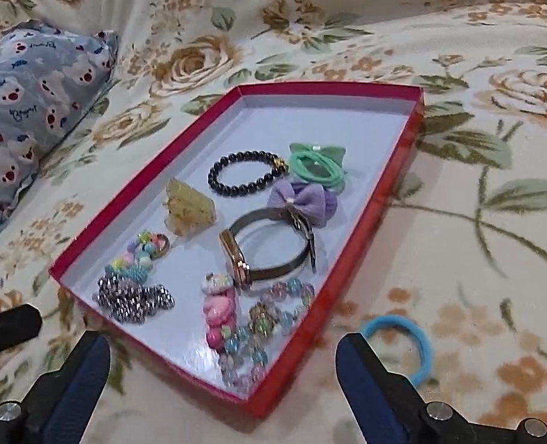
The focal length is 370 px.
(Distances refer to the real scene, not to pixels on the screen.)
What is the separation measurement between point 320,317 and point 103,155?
47.3cm

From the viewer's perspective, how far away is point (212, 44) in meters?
0.577

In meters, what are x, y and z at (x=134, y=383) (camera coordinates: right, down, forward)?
(-0.078, 0.093, 0.187)

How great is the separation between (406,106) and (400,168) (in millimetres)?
89

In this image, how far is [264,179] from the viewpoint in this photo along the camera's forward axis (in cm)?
29.5

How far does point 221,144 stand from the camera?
14.54 inches

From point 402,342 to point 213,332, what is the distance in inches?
3.87

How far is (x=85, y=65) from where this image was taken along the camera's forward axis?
2.153 feet

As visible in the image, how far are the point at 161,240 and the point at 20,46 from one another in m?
0.642

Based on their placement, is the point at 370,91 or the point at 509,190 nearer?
the point at 509,190

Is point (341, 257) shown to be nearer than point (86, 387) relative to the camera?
No

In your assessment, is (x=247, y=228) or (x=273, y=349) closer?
(x=273, y=349)

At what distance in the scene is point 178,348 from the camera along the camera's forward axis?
204mm

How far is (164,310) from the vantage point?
231 mm

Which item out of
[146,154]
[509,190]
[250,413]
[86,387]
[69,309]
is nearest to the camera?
[86,387]

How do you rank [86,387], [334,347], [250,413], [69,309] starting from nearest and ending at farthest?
[86,387] → [250,413] → [334,347] → [69,309]

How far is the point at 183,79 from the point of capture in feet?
1.952

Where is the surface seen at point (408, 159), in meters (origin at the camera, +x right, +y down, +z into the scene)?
(0.108, -0.049, 0.277)

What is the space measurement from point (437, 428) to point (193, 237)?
23.3 centimetres

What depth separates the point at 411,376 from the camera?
5.81 inches

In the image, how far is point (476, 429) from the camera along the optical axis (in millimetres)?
71

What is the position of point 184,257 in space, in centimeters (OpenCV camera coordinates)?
(-6.5, 2.6, 26.4)

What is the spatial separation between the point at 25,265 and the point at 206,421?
1.141 ft
